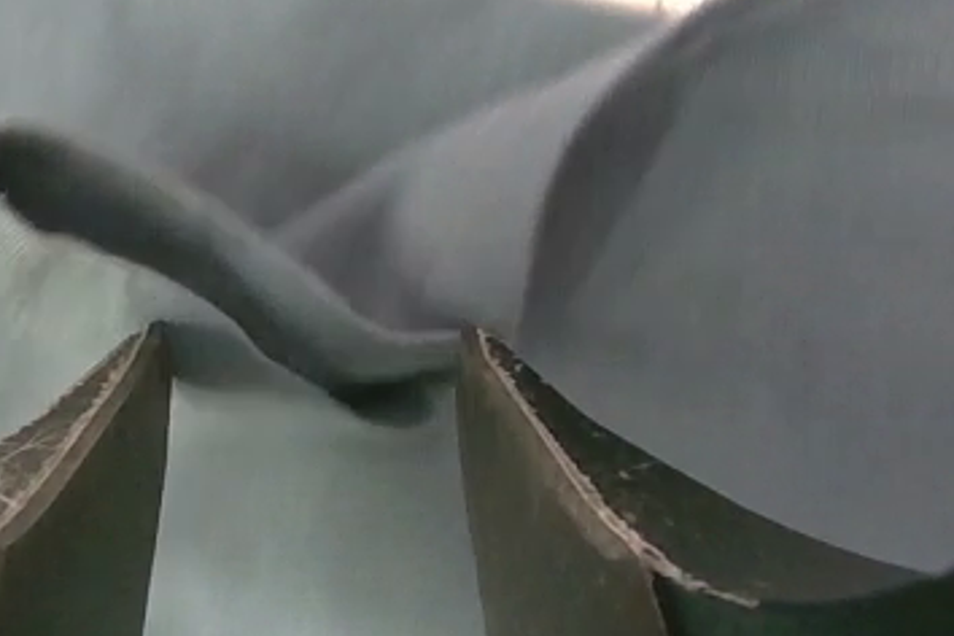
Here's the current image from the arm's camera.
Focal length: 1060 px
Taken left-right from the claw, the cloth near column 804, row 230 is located 71 mm right.
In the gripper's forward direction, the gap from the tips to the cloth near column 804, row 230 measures 14 mm.
